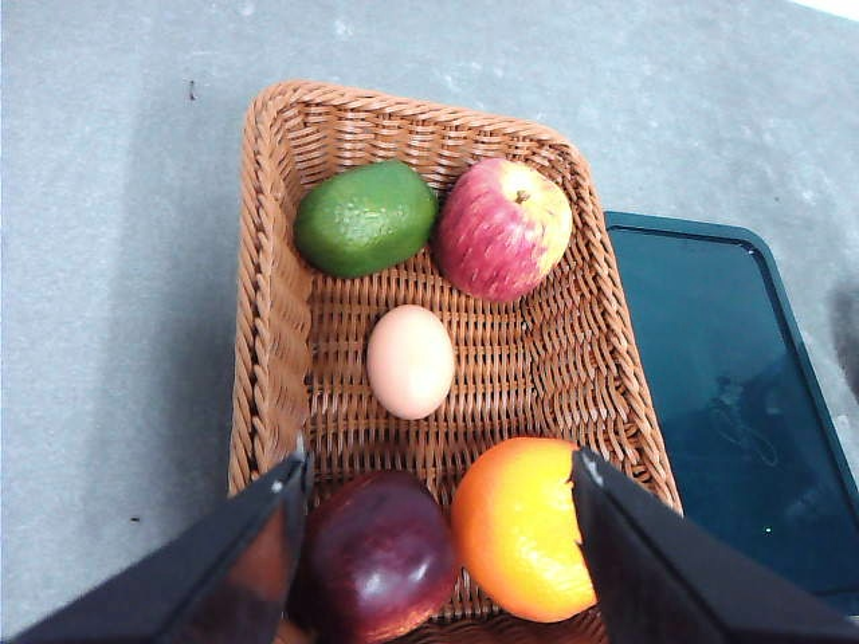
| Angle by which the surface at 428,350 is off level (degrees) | 1 |
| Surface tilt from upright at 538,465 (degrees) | 69 |
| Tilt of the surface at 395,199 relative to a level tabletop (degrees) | 18 |
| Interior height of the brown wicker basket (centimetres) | 5 |
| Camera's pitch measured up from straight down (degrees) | 32 |
